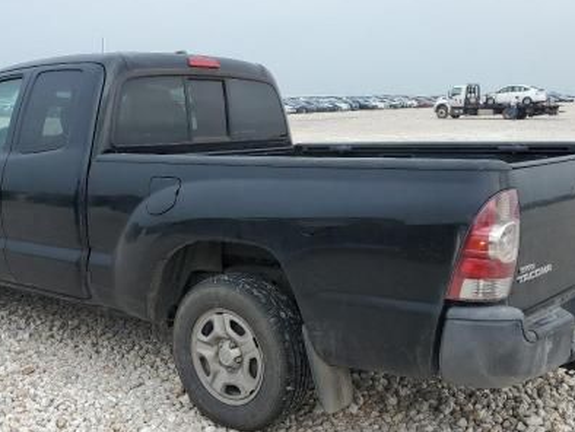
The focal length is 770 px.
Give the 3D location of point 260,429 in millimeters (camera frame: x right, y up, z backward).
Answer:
(-130, -1035, -3701)

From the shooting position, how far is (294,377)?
11.6ft

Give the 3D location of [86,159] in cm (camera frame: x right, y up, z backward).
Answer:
(-110, 31, -418)

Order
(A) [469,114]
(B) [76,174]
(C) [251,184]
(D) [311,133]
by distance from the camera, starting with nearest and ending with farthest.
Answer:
(C) [251,184], (B) [76,174], (D) [311,133], (A) [469,114]

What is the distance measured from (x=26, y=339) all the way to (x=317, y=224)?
2.71 m

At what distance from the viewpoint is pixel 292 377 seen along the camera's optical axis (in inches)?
139

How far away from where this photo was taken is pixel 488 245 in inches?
117

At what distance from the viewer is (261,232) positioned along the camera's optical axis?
11.4 feet

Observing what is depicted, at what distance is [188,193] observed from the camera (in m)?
3.70

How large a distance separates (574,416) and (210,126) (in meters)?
2.66

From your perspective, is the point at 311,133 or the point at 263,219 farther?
the point at 311,133

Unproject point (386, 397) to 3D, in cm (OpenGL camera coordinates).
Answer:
(54, -99, -425)

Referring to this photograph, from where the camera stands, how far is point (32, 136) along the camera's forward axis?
15.0ft

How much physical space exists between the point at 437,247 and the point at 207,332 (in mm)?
1332

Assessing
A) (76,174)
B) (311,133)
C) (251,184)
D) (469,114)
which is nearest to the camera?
(251,184)

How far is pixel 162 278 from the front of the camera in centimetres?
395

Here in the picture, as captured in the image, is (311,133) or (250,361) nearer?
(250,361)

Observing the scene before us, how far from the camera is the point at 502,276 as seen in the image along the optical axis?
3.02 meters

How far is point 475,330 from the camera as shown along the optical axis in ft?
9.82

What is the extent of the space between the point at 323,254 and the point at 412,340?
20.1 inches

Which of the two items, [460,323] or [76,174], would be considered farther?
[76,174]

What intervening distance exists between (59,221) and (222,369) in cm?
133

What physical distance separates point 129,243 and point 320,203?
115 centimetres
